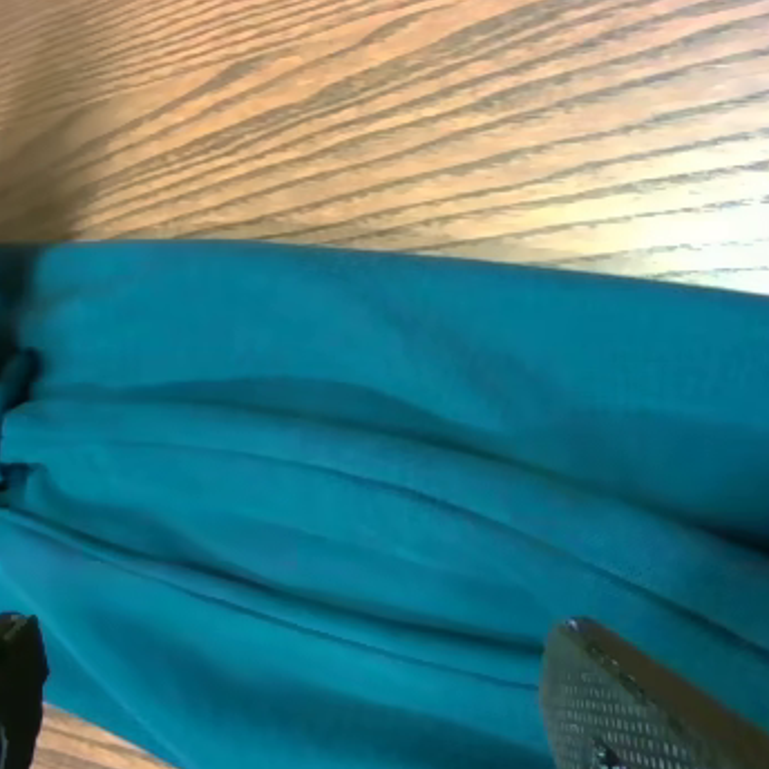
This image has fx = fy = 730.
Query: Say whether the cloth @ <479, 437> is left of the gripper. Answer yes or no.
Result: No.
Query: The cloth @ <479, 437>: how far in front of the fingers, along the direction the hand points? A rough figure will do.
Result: Around 5 in to go.
